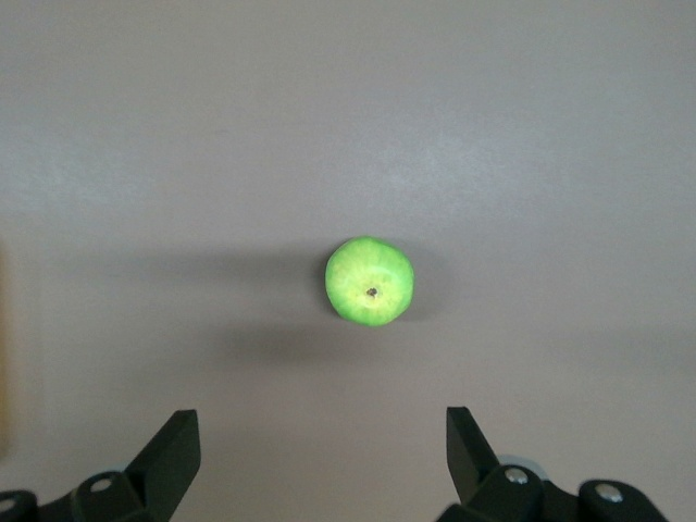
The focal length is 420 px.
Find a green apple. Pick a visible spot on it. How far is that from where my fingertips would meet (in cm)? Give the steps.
Where the fingertips would meet: pixel (322, 416), depth ≈ 16.4 cm
Green apple: pixel (370, 282), depth ≈ 33.9 cm
Forward = object depth − fingertip depth = 33.9 − 16.4 = 17.5 cm
Right of the fingertips ≈ 2.7 cm
Down from the fingertips ≈ -4.4 cm
Distance = √(forward² + right² + down²) = √(17.5² + 2.7² + (-4.4)²) = 18.2 cm
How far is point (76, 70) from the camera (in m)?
0.394
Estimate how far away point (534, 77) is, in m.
0.376
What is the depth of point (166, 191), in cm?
40.3
